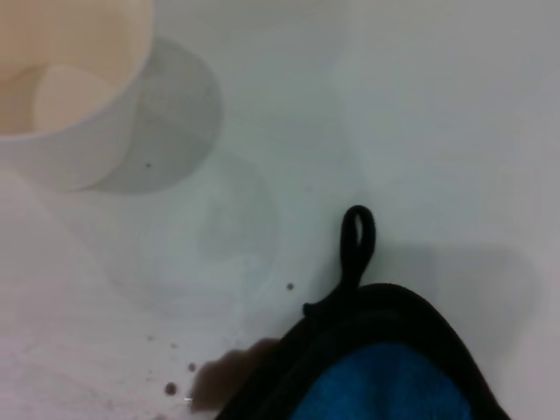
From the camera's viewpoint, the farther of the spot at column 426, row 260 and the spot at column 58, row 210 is the spot at column 426, row 260.
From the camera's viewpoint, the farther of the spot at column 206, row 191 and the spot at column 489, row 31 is the spot at column 489, row 31.
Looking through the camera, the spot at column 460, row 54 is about 0.265 m away.
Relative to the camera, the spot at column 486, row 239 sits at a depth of 0.243 m.
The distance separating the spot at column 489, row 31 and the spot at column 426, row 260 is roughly 0.126 m.
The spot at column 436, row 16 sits 0.270 m from the camera.
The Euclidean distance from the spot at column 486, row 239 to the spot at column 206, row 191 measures 0.129 m.
